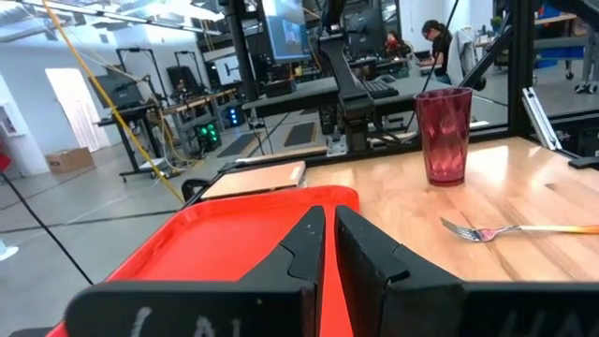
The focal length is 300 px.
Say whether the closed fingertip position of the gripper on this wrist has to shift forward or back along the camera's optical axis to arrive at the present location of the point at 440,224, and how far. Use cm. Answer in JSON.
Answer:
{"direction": "forward", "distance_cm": 32.5}

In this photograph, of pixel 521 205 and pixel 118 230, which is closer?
pixel 521 205

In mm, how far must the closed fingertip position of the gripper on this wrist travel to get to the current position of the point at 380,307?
48

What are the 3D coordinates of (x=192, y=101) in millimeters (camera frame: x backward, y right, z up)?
(-4743, -1720, 1097)

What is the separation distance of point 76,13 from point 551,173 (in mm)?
6539

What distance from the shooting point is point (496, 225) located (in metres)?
0.405

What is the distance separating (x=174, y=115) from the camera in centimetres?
454.3

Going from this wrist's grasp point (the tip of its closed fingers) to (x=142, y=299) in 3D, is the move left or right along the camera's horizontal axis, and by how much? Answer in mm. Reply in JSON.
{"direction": "left", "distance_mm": 29}

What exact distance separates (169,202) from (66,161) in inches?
134.18

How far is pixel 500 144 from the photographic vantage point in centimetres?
67.0

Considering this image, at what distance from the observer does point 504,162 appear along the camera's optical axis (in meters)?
0.581

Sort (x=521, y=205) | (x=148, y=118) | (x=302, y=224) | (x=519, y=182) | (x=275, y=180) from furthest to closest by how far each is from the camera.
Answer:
(x=148, y=118) > (x=275, y=180) > (x=519, y=182) > (x=521, y=205) > (x=302, y=224)

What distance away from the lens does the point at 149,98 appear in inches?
180.58

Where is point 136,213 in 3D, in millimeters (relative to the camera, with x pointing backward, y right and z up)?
(-3164, -1741, -446)

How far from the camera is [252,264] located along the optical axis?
430 mm

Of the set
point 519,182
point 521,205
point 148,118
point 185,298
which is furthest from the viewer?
point 148,118

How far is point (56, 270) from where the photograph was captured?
7.812ft

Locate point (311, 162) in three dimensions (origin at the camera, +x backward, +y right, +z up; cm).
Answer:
(-78.3, 2.4, 2.3)

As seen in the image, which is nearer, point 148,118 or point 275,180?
point 275,180

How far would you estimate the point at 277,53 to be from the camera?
1090 millimetres

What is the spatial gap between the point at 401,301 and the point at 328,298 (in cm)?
31.5

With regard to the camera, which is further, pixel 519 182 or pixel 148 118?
pixel 148 118

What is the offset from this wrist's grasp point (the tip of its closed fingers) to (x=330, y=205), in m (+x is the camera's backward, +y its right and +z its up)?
(-0.441, 0.042, -0.043)

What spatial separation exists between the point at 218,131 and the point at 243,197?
14.992 ft

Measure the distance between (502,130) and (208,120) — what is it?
4.565 m

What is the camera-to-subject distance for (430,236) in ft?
1.354

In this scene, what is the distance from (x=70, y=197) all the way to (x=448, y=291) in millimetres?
5430
